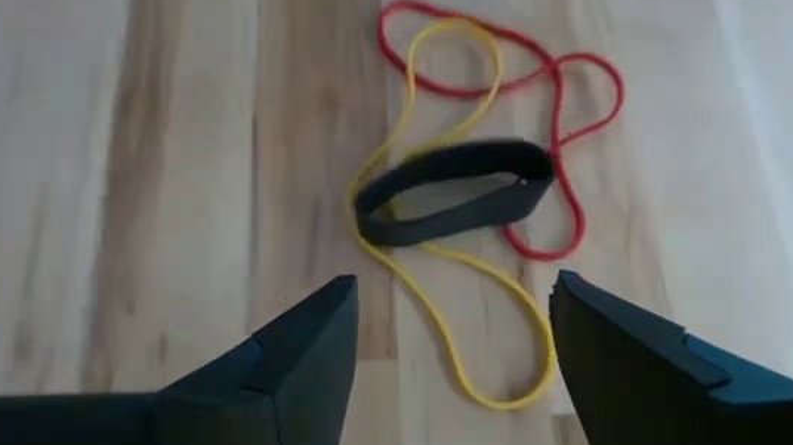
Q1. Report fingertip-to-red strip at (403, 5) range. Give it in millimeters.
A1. Roughly 115 mm.

